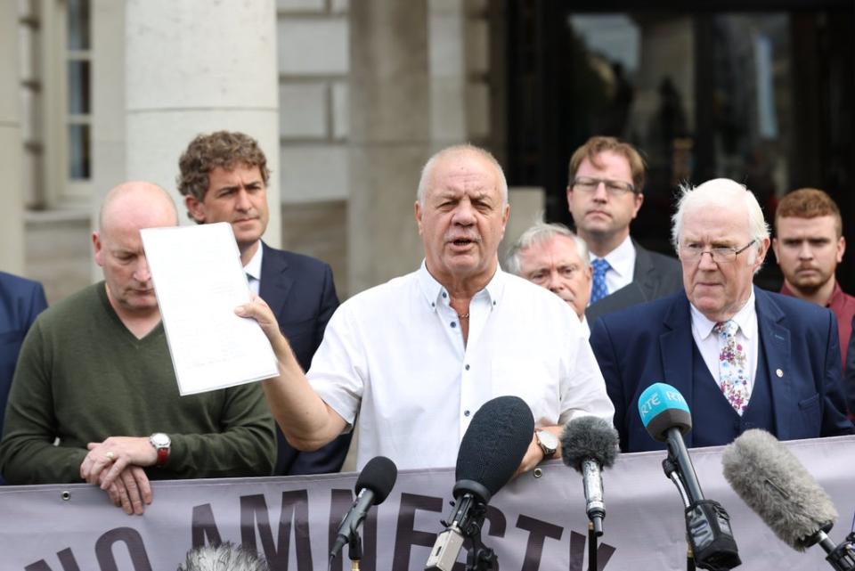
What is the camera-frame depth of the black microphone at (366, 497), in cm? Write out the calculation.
Edge pixels: (377, 456), (330, 570)
Actual span across the line of sight ~ 31.0 cm
Span in the image = sqrt((377 - 330)**2 + (570 - 456)**2) = 123 px
Focal length ~ 1510 px
Distance from the camera = focal length * actual span / span in the image = 1510 * 31.0 / 123 = 380.6 cm
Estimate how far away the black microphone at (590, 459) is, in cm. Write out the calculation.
Edge pixels: (610, 423), (590, 524)
Actual span across the line of sight ~ 27.4 cm
Span in the image = sqrt((610 - 590)**2 + (524 - 423)**2) = 103 px
Distance from the camera = focal length * actual span / span in the image = 1510 * 27.4 / 103 = 401.7 cm
